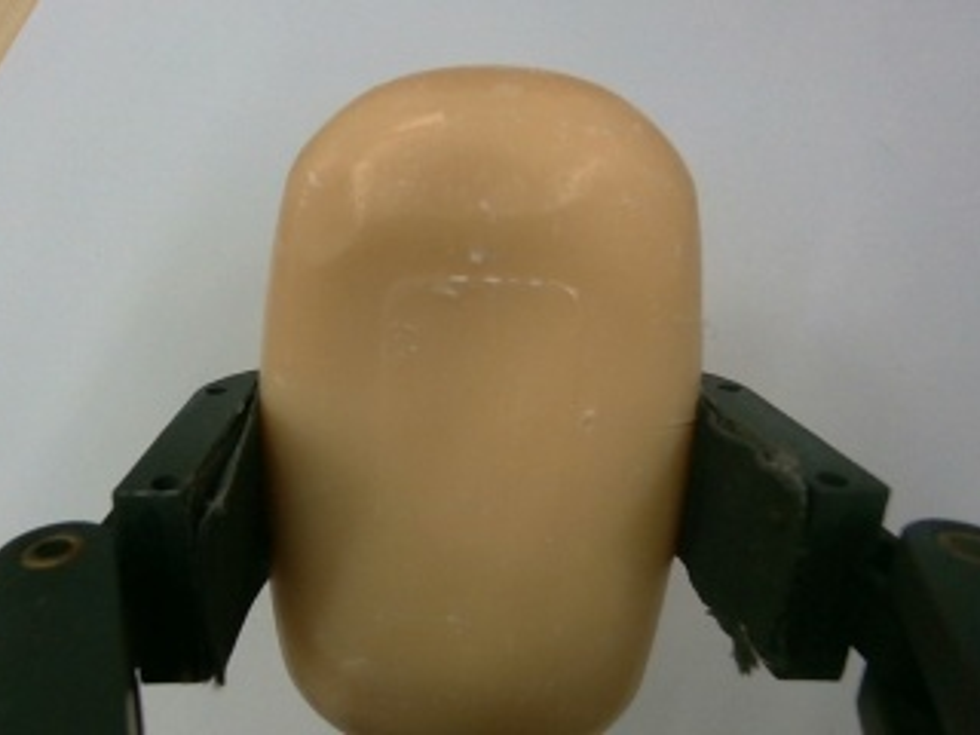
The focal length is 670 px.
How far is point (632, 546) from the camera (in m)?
0.085
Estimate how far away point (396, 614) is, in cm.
8.4
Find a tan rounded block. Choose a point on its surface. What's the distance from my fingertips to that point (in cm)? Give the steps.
Where the fingertips would meet: at (467, 412), depth ≈ 11.4 cm
Tan rounded block: at (482, 399), depth ≈ 7.9 cm
Ahead = object depth - fingertip depth = 7.9 - 11.4 = -3.5 cm
Right of the fingertips ≈ -0.1 cm
Down from the fingertips ≈ -0.4 cm
Distance = √(ahead² + right² + down²) = √((-3.5)² + (-0.1)² + (-0.4)²) = 3.5 cm
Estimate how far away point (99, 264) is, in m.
0.246
